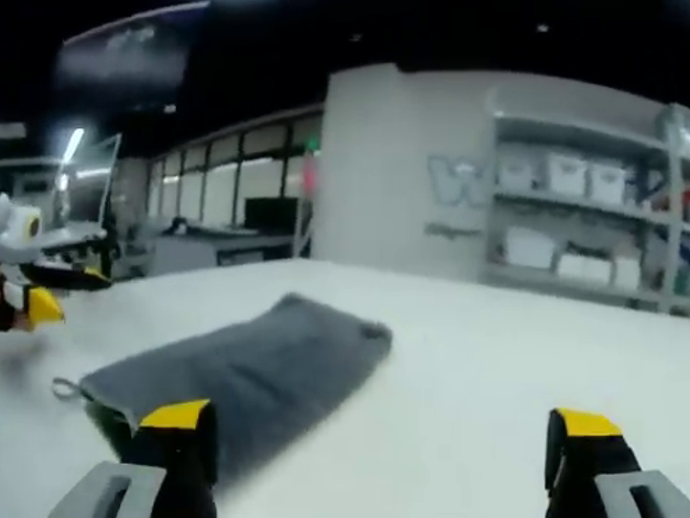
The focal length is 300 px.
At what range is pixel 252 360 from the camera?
11.41 inches

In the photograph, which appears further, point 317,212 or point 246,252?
point 317,212

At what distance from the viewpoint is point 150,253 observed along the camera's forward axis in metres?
2.95

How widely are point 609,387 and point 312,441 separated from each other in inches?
14.03

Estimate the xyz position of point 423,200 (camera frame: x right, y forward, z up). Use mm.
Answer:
(701, 2565, 533)

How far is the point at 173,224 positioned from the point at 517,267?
123.10 inches

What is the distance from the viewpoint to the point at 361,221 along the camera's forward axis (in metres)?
2.88

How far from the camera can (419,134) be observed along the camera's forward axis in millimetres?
2551

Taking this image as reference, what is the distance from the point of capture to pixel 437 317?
0.54 m

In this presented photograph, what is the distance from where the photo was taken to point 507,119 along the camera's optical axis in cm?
171.4

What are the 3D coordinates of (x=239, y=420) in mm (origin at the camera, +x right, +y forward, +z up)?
(-84, 194, -123)

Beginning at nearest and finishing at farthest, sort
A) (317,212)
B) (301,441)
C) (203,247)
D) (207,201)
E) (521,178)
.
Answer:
(301,441) < (521,178) < (203,247) < (317,212) < (207,201)

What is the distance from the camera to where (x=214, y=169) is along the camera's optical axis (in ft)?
16.31

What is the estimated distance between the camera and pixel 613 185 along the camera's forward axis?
137.4 centimetres

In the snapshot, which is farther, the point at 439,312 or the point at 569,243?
the point at 569,243

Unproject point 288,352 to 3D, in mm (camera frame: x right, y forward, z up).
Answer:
(-65, 318, -104)

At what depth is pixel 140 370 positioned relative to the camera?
0.719 feet

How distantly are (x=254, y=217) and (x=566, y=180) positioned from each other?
12.160ft

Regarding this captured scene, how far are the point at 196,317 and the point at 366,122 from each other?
287.7 cm

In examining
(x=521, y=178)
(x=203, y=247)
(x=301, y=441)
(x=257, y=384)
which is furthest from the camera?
(x=203, y=247)

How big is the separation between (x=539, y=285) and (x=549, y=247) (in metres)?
0.32

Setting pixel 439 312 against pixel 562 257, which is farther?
pixel 562 257

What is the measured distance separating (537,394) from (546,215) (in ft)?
7.75
